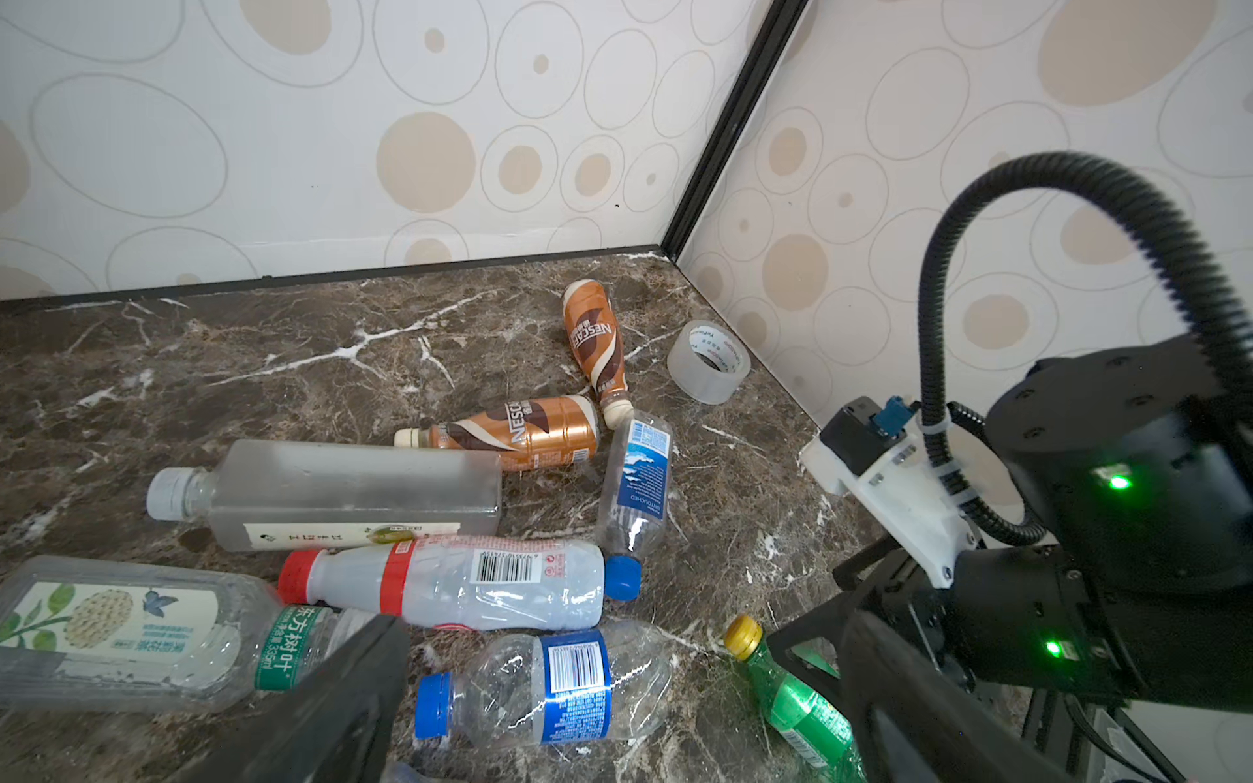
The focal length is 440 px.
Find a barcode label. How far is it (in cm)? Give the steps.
Pixel: (498, 566)
Edges: (474, 567), (541, 567)
Size in pixels = 541 − 474 = 67 px
Actual size ≈ 4.3 cm
Distance = focal length × actual size ÷ size in pixels = 440 × 4.3 ÷ 67 = 28.2 cm
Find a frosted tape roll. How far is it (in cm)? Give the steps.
Pixel: (707, 373)
Edges: (677, 338), (737, 386)
Size in pixels = √((737 − 677)² + (386 − 338)²) = 77 px
Actual size ≈ 9.2 cm
Distance = focal length × actual size ÷ size in pixels = 440 × 9.2 ÷ 77 = 52.6 cm
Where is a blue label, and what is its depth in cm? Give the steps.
Pixel: (576, 656)
Edges: (545, 686), (611, 686)
Size in pixels = 611 − 545 = 66 px
Actual size ≈ 4.1 cm
Distance = focal length × actual size ÷ size in pixels = 440 × 4.1 ÷ 66 = 27.3 cm
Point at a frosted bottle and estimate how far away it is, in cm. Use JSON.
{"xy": [289, 493], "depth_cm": 27.5}
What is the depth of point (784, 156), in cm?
62.7
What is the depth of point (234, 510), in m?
0.260
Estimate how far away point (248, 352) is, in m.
0.378
